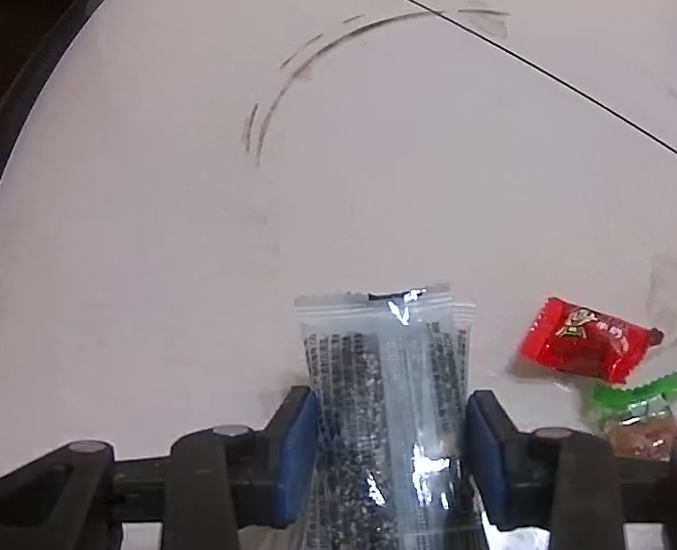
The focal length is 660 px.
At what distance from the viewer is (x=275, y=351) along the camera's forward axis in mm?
221

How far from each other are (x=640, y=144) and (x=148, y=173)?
21.8 cm

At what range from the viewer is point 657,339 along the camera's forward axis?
0.664 ft

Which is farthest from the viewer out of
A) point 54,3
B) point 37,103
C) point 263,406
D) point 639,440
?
point 54,3

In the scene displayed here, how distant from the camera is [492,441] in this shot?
11.9cm

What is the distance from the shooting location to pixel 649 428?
0.183 m

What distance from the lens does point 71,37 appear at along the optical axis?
0.329 metres

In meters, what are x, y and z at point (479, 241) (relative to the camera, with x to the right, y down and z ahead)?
(0.053, -0.012, 0.244)

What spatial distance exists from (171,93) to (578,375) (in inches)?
8.56

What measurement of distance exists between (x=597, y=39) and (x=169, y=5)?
23.7 centimetres

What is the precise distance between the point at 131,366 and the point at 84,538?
14.8 cm

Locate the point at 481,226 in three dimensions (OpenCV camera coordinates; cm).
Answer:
(5.4, -1.8, 24.8)

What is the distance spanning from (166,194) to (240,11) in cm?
13.1

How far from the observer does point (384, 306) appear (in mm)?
169

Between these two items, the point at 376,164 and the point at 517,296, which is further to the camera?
the point at 376,164

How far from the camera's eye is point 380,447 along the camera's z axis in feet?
0.499

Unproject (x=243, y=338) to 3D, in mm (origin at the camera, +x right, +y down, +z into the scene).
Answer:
(-33, 22, 224)

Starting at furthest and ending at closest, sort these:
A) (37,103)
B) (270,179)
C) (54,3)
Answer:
(54,3), (37,103), (270,179)

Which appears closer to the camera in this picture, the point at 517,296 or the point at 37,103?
the point at 517,296

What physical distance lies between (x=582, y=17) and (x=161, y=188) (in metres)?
0.243

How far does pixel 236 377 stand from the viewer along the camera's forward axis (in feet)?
0.709

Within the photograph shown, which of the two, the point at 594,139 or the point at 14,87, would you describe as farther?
the point at 14,87

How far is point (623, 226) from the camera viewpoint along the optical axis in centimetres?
24.7
